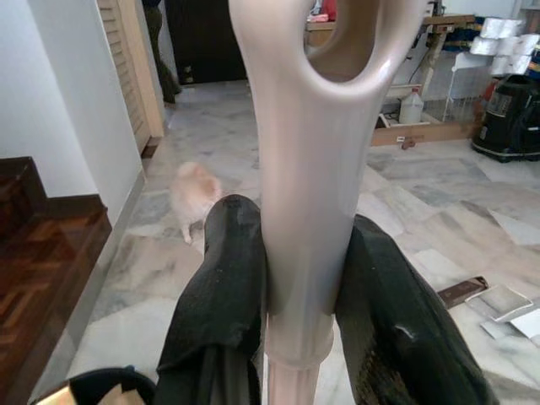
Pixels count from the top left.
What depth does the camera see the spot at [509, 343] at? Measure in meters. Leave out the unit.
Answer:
0.906
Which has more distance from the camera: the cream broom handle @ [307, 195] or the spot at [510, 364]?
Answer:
spot at [510, 364]
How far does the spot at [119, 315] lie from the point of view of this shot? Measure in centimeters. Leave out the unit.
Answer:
103.6
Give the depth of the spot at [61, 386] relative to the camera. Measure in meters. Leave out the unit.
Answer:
0.580
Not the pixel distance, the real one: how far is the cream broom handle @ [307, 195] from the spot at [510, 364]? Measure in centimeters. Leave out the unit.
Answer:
107.1
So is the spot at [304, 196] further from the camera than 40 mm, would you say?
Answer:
Yes
